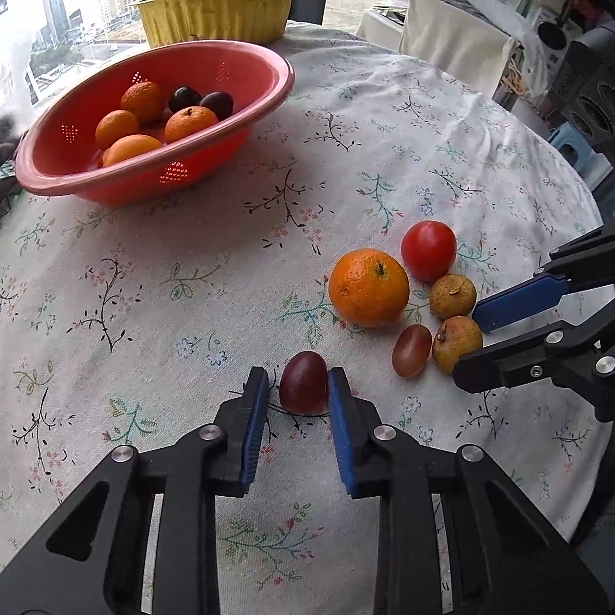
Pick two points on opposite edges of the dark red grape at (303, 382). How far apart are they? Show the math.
Real size ≈ 2.8 cm
Edge pixels: (303, 351), (303, 415)
Size in the image = 415 − 351 = 64 px
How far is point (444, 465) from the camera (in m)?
0.065
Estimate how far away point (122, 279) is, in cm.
14.1
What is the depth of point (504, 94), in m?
0.597
